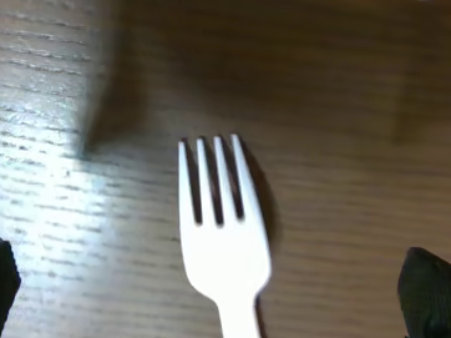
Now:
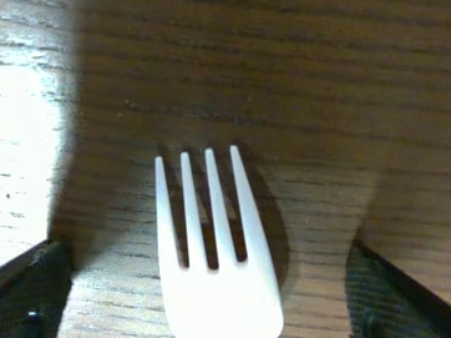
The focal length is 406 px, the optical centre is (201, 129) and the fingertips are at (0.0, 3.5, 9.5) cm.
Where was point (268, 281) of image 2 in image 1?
[260, 235]
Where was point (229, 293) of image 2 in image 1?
[231, 244]
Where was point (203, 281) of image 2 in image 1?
[213, 234]
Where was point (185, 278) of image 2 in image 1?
[200, 232]
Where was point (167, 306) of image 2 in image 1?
[185, 257]
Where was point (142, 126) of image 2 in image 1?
[169, 120]
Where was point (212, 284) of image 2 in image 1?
[219, 236]
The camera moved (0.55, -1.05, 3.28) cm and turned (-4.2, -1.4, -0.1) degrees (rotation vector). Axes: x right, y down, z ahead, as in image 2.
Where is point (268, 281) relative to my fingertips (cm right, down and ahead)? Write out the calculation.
In image 1: (260, 235)
Lens distortion: small
Corrected for the turn = (260, 235) rotated by (4.2, 1.4, 0.1) degrees = (269, 204)
Parallax in y = 204 - 281 = -77 px
Pixels from centre = 204 - 129 = 75 px
Depth = (focal length * move down - pixels from centre * move ahead) / parallax = (406 * (-1.05) - 75 * 3.28) / (-77) = (-426.3 - 246) / (-77) = -672.3 / (-77) = 8.7 cm
Right of the camera = (x - centre x) * depth / focal length = (268 - 201) * 8.7 / 406 = 1.4 cm
Down from the camera = (y - centre y) * depth / focal length = (281 - 129) * 8.7 / 406 = 3.3 cm
Offset = (right, down, depth) - fingertips = (1.4, 3.3, 8.7) - (0.0, 3.5, 9.5) = (1.4, -0.2, -0.8) cm
Between the fingers? yes
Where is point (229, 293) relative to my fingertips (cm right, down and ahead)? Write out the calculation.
In image 1: (231, 244)
Lens distortion: small
Corrected for the turn = (231, 244) rotated by (4.2, 1.4, 0.1) degrees = (240, 213)
Parallax in y = 213 - 293 = -80 px
Pixels from centre = 213 - 129 = 84 px
Depth = (focal length * move down - pixels from centre * move ahead) / parallax = (406 * (-1.05) - 84 * 3.28) / (-80) = (-426.3 - 275.52) / (-80) = -701.82 / (-80) = 8.8 cm
Right of the camera = (x - centre x) * depth / focal length = (229 - 201) * 8.8 / 406 = 0.6 cm
Down from the camera = (y - centre y) * depth / focal length = (293 - 129) * 8.8 / 406 = 3.6 cm
Offset = (right, down, depth) - fingertips = (0.6, 3.6, 8.8) - (0.0, 3.5, 9.5) = (0.6, 0.1, -0.7) cm
Between the fingers? yes
